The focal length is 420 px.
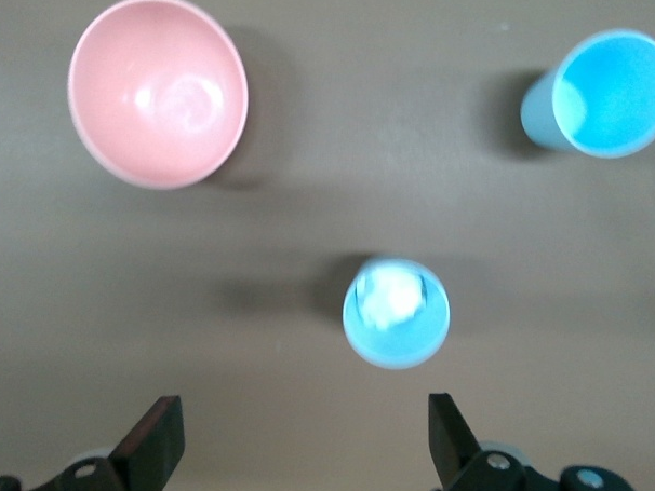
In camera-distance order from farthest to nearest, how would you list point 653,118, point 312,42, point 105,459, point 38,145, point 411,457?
point 411,457
point 38,145
point 312,42
point 653,118
point 105,459

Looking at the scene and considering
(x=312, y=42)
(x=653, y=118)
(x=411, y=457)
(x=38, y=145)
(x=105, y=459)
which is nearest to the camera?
(x=105, y=459)

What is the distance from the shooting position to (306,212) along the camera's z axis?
37.2cm

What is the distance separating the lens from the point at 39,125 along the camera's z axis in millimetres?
372

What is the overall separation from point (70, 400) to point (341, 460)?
0.910 feet

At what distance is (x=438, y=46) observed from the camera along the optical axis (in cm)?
34.0

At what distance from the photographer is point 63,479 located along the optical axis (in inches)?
3.98

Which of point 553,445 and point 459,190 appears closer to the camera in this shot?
point 459,190

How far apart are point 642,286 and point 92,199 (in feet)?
1.644

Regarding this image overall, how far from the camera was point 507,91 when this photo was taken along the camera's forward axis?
0.343 metres

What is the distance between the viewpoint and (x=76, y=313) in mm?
402

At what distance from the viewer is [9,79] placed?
36.7cm

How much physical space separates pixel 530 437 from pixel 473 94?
0.325 metres

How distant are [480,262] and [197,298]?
261 mm

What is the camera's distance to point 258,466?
0.420 m

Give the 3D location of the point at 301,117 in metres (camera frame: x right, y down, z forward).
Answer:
(-0.022, -0.110, 0.357)

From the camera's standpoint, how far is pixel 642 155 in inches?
13.61

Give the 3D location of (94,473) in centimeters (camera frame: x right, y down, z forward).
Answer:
(-5.7, 5.6, 10.3)

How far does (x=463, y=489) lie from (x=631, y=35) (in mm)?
299

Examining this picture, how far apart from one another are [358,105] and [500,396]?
0.981ft

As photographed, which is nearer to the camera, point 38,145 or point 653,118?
point 653,118

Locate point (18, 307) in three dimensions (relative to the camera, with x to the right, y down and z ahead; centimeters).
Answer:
(-29.8, 5.9, 40.4)

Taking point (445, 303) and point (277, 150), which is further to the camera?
point (277, 150)
